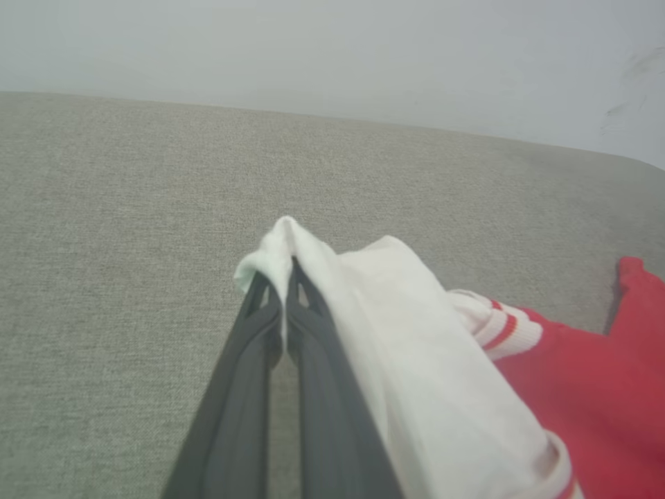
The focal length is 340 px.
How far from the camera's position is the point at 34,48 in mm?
407

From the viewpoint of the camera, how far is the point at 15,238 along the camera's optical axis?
170 millimetres

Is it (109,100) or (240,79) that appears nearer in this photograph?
(109,100)

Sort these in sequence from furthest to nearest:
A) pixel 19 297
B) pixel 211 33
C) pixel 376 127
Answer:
pixel 211 33
pixel 376 127
pixel 19 297

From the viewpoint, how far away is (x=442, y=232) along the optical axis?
0.261 meters

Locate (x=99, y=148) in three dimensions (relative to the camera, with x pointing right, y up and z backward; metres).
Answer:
(-0.183, 0.079, -0.244)

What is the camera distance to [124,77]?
46.1 centimetres

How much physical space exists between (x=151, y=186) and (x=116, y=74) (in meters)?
0.370

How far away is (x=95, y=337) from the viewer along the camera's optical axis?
0.481ft

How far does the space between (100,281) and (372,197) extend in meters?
0.195

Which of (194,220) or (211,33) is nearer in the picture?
(194,220)

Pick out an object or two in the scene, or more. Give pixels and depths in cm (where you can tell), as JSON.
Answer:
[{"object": "cloth", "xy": [411, 375]}, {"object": "pale wall", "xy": [300, 48], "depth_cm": 48.8}]

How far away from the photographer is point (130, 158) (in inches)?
9.54

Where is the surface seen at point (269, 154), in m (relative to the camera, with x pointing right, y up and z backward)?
(-0.056, 0.084, -0.289)

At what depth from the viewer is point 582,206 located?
0.349 metres

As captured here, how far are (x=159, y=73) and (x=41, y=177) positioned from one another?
0.342 meters

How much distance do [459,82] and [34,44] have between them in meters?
0.653

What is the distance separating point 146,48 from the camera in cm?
44.0
